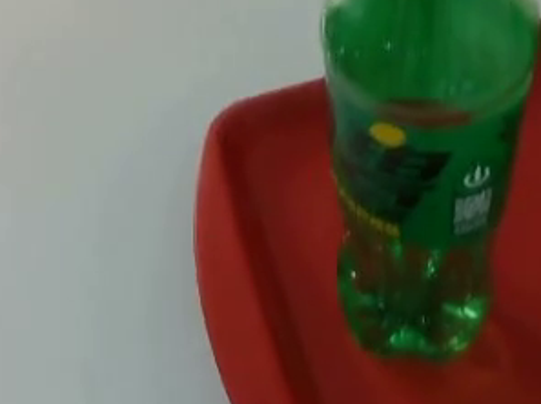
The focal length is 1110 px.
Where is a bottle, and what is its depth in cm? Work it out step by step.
Location: (430, 15)
Edge pixels: (334, 126), (518, 126)
Size in the image = 518 - 334 = 184 px
Physical size ≈ 5.3 cm
Depth = focal length · physical size / size in the image = 1110 · 5.3 / 184 = 32.0 cm
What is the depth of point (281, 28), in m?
0.53
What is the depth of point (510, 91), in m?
0.30
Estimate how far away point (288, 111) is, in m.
0.49
